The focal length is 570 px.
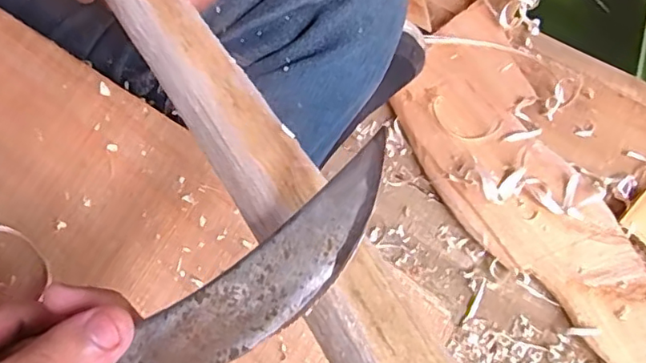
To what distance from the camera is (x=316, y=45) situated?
293 mm

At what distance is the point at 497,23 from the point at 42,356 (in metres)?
0.47

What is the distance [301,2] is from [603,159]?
0.34 meters

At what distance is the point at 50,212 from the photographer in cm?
27.7

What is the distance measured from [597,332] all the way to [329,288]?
1.161ft

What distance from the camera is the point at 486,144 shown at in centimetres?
48.2

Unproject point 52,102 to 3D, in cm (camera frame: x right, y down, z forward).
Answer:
(-13.5, -3.9, 28.2)

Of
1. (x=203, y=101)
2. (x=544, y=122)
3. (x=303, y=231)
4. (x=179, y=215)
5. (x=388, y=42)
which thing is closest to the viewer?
(x=303, y=231)

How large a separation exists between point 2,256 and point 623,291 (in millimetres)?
427

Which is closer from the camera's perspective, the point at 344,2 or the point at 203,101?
the point at 203,101

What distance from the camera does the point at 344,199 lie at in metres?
0.16

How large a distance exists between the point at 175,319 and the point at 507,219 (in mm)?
357

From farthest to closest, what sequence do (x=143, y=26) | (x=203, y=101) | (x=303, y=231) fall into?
(x=143, y=26) → (x=203, y=101) → (x=303, y=231)

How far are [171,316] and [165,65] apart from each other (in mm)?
97

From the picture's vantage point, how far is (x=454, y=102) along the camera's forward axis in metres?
0.50

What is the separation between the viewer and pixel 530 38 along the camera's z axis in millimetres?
522

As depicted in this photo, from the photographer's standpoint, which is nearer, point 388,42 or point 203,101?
point 203,101

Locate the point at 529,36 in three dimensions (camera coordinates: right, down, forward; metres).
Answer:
(0.190, -0.134, 0.522)

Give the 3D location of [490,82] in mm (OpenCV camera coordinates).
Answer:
(148, -88, 503)

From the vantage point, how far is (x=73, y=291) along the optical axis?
0.18m

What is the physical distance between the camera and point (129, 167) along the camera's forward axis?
0.932 feet

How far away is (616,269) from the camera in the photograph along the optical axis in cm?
44.9

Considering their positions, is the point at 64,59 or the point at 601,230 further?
the point at 601,230
